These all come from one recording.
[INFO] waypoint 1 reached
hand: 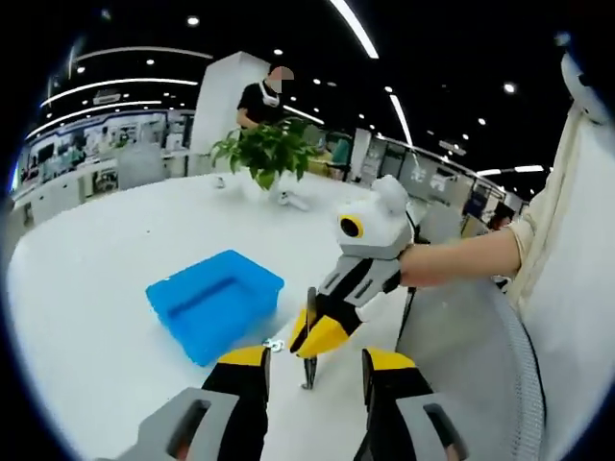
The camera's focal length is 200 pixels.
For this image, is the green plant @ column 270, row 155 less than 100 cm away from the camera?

Yes.

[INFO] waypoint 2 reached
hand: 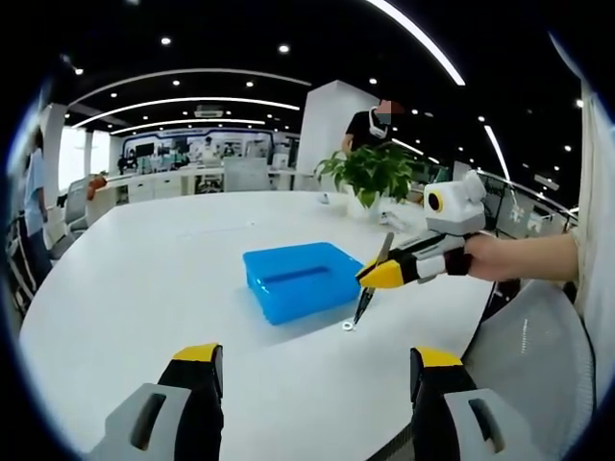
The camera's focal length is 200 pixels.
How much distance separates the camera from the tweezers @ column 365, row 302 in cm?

23.7 cm.

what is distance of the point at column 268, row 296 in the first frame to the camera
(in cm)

26.5 cm.

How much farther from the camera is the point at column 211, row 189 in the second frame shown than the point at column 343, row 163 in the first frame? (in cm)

199.5 cm.

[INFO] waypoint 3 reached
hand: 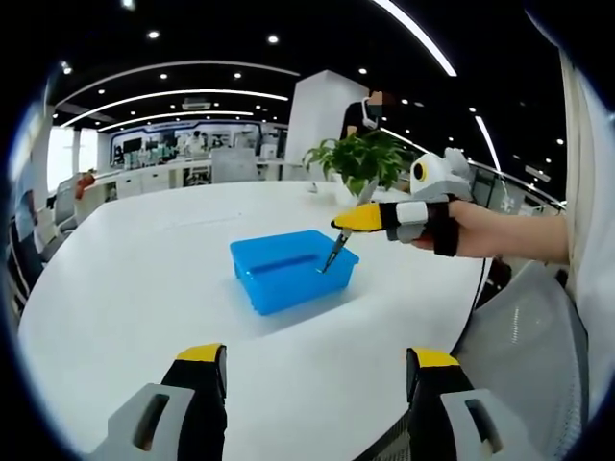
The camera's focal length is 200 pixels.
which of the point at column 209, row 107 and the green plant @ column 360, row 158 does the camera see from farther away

The point at column 209, row 107.

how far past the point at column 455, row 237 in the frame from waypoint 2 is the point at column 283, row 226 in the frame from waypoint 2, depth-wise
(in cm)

40.3 cm.

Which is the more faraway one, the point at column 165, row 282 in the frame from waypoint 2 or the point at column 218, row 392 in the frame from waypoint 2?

The point at column 165, row 282 in the frame from waypoint 2.

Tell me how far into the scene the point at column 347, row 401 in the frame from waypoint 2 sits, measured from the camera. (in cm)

16.1 cm.

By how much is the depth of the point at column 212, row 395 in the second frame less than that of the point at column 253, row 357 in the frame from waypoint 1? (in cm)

2.5 cm.

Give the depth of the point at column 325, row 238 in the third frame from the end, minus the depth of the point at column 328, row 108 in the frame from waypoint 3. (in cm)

-190.7 cm.

